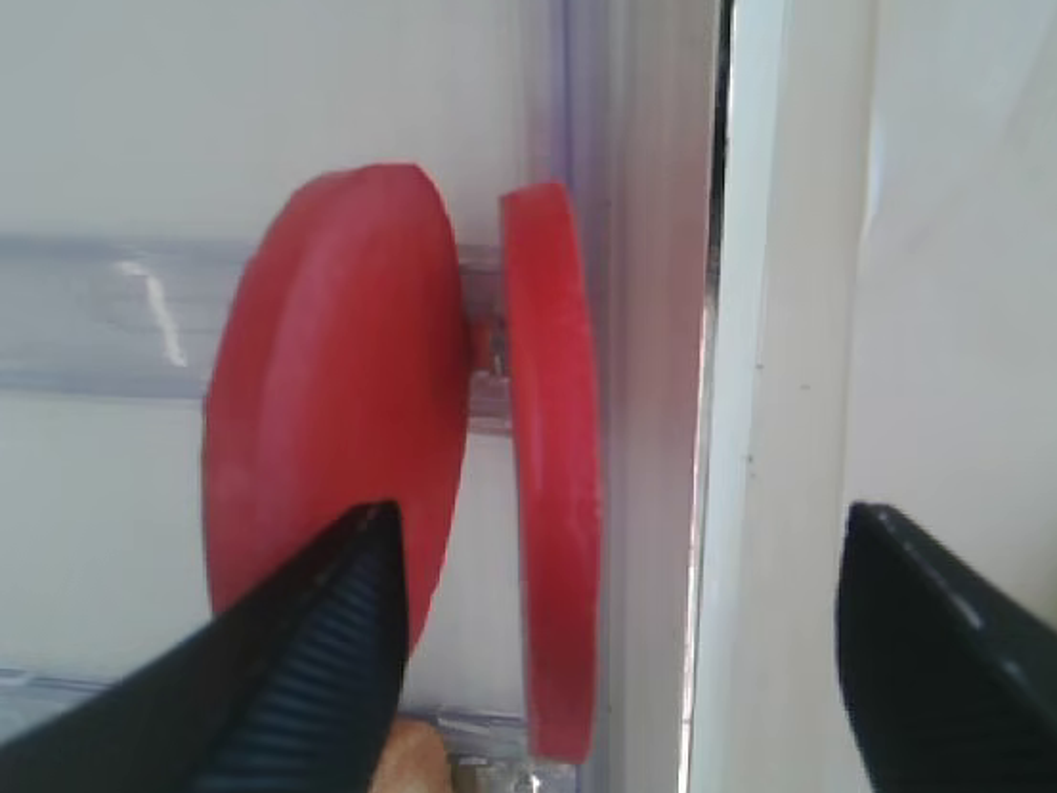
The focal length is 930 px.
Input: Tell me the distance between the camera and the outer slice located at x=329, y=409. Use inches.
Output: About 4.5 inches.
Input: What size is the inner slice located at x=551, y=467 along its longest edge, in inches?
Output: About 3.0 inches.
